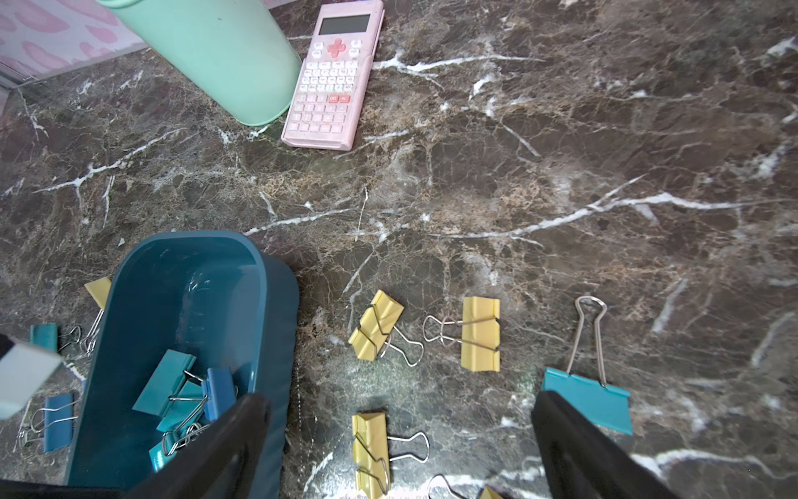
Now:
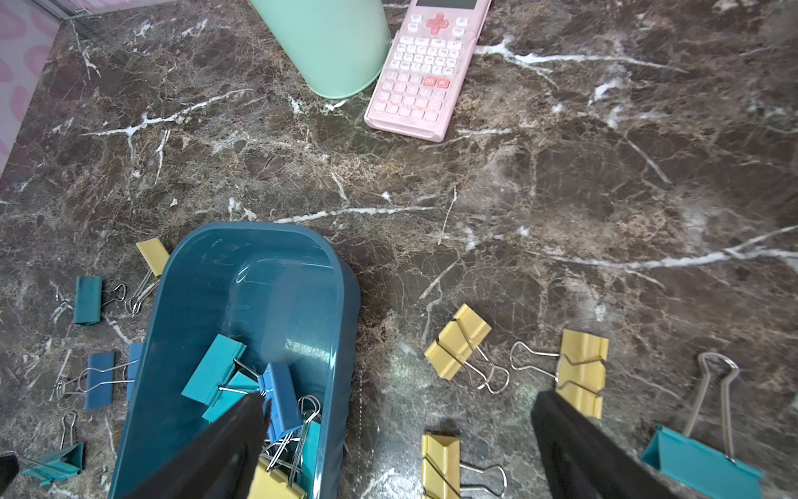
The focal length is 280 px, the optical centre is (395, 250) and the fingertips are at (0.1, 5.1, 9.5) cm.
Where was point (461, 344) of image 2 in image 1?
[373, 326]
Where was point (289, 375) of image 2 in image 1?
[229, 377]
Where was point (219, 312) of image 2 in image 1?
[169, 331]
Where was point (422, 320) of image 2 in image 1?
[346, 311]
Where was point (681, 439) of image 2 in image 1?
[564, 375]
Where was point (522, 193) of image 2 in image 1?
[421, 184]
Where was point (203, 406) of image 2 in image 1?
[156, 419]
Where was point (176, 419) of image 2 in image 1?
[130, 439]
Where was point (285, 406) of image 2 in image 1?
[222, 405]
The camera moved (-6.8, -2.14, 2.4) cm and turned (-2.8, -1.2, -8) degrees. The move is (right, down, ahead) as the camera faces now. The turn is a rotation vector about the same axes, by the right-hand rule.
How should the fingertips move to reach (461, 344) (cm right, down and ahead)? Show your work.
Match in image 1: (373, 326)
Lens distortion: small
Without the rotation = (373, 326) rotated by (2.8, 1.2, 8) degrees = (370, 308)
Disparity in x = 370 - 461 = -91 px
Pixels from centre = 370 - 395 = -25 px
Depth = (focal length × move right - pixels from centre × move ahead) / disparity = (280 × (-6.8) - (-25) × 2.4) / (-91) = (-1904 - (-60)) / (-91) = -1844 / (-91) = 20.3 cm
Right of the camera ≈ 4.7 cm
Down from the camera ≈ 6.3 cm
From the fingertips = (right, down, depth) - fingertips = (4.7, 6.3, 20.3) - (0.1, 5.1, 9.5) = (4.6, 1.2, 10.8) cm
Between the fingers? no
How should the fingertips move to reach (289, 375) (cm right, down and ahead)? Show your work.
Match in image 1: (229, 377)
Lens distortion: small
Without the rotation = (229, 377) rotated by (2.8, 1.2, 8) degrees = (225, 336)
Disparity in x = 225 - 289 = -64 px
Pixels from centre = 225 - 395 = -170 px
Depth = (focal length × move right - pixels from centre × move ahead) / disparity = (280 × (-6.8) - (-170) × 2.4) / (-64) = (-1904 - (-408)) / (-64) = -1496 / (-64) = 23.4 cm
Right of the camera ≈ -8.9 cm
Down from the camera ≈ 9.7 cm
From the fingertips = (right, down, depth) - fingertips = (-8.9, 9.7, 23.4) - (0.1, 5.1, 9.5) = (-9.0, 4.6, 13.9) cm
Between the fingers? no
